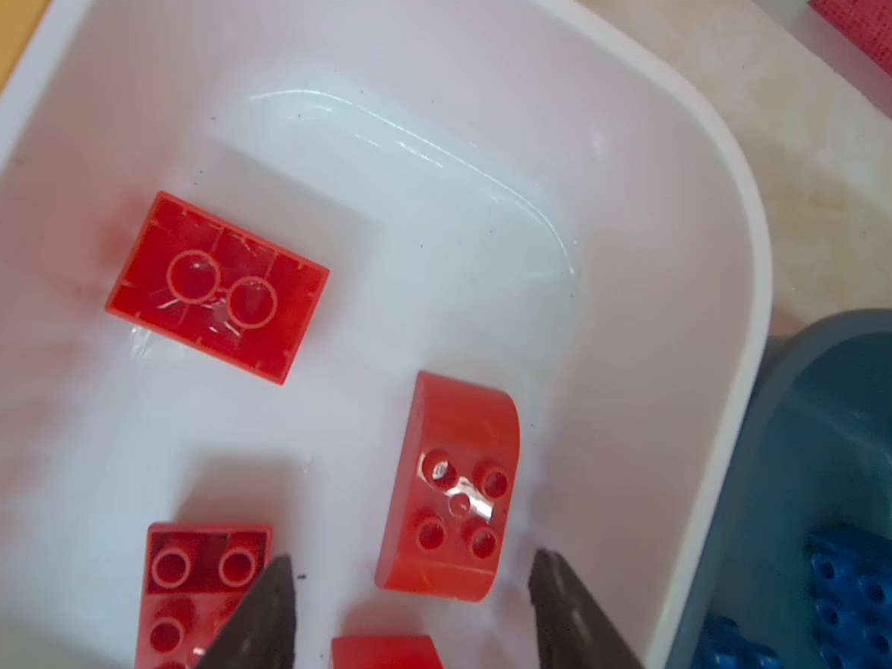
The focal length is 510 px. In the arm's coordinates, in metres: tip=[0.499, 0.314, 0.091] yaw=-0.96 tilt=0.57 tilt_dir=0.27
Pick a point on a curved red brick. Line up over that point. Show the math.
Curved red brick: at (454, 489)
Spot straight below the gripper: (361, 479)
Offset right in the picture ≈ 0.025 m
Offset up in the picture ≈ 0.001 m
Picture right, in the arm's axes = (cos(yaw), sin(yaw)) = (cos(-0.96), sin(-0.96)) = (0.574, -0.819)
Picture up, in the arm's axes = (-sin(yaw), cos(yaw)) = (0.819, 0.574)
Move = offset right × picture right + offset up × picture up = 0.025 × (0.574, -0.819) + 0.001 × (0.819, 0.574) = (0.015, -0.020) m
Goal = tip + move = (0.499, 0.314) + (0.015, -0.020) = (0.514, 0.294) m
Length of the move = √(0.015² + (-0.020)²) = 0.025 m
Lined up to begin with (within 0.02 m)? 0.025 ≥ 0.02, so no
